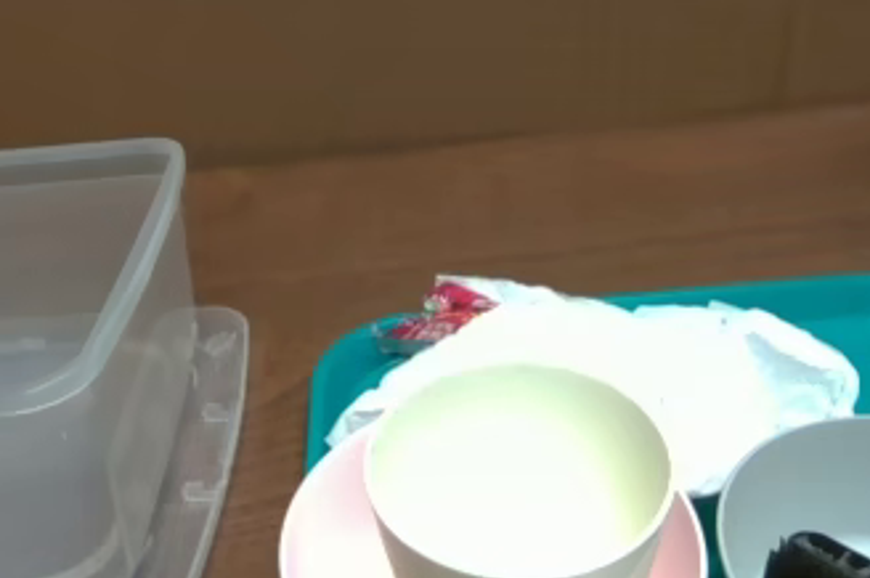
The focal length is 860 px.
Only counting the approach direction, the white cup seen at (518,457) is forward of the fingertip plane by 0.116 meters.
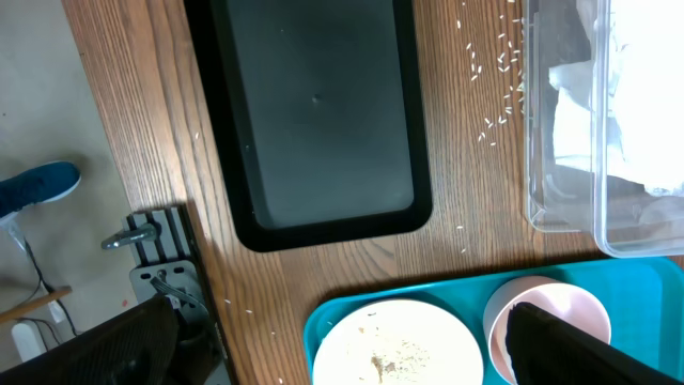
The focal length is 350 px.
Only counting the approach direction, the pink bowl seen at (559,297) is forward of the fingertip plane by 0.191 meters.
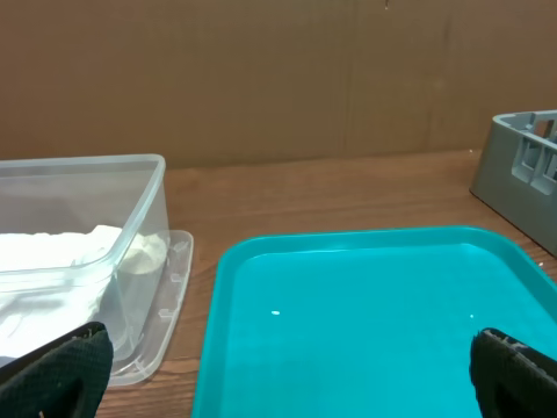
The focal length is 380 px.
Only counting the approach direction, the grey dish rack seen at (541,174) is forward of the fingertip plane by 0.316 meters.
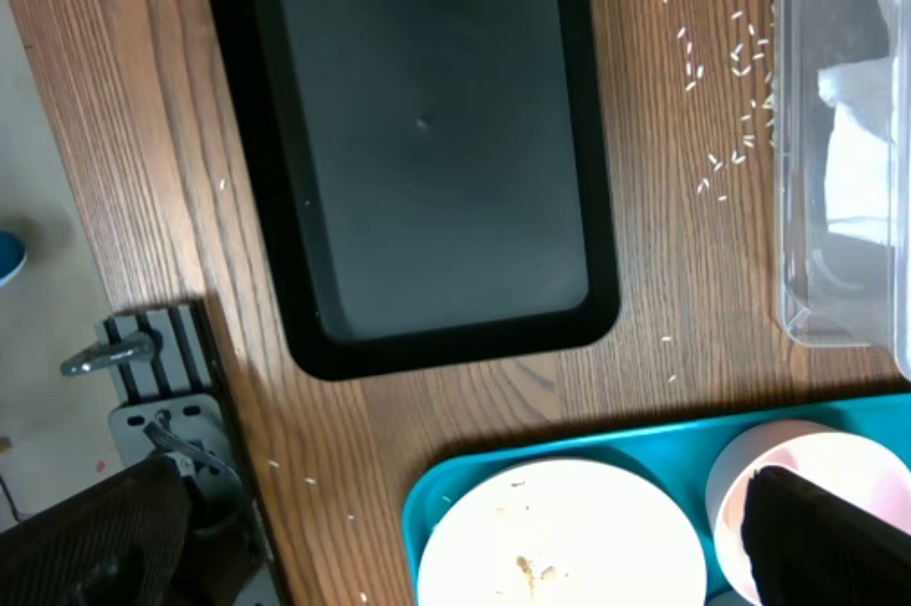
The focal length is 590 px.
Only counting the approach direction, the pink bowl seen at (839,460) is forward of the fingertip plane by 0.191 meters.
